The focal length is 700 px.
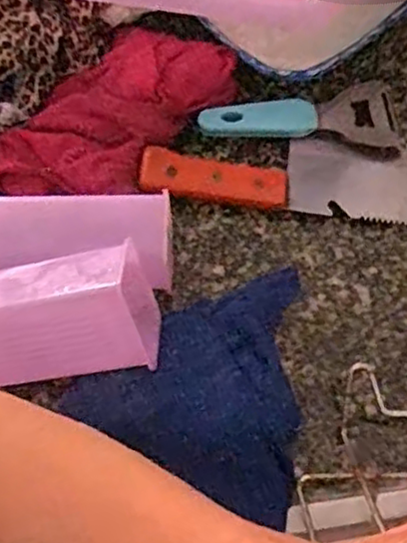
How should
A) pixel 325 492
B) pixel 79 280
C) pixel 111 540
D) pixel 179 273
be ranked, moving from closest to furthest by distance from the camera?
pixel 111 540
pixel 79 280
pixel 325 492
pixel 179 273

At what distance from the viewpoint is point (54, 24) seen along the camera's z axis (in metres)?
0.47

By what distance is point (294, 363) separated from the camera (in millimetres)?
455

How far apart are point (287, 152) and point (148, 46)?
12.1cm

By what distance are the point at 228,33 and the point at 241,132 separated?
0.233 ft

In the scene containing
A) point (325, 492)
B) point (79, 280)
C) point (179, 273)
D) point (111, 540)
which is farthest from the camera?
point (179, 273)

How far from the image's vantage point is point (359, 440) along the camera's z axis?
1.452 ft

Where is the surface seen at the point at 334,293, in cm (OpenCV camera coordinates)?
(8.8, 1.5, 47.3)

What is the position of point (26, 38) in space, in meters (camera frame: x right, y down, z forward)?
(-0.117, -0.155, 0.471)

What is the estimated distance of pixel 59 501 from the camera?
302 mm

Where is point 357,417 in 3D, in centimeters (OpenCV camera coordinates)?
(9.9, 9.4, 44.9)

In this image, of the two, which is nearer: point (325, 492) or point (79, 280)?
point (79, 280)

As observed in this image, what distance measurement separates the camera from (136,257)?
1.354ft

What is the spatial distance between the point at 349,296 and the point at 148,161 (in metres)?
0.16

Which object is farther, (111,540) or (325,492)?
(325,492)

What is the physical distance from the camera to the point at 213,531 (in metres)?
0.30

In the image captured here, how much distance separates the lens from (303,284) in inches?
18.62

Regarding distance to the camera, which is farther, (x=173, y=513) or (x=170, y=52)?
(x=170, y=52)

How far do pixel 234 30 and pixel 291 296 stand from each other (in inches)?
7.56

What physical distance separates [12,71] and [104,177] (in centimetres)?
9.5

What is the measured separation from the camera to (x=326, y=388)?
1.492ft

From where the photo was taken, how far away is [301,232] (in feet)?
1.59

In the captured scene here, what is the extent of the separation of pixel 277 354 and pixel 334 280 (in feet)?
0.22
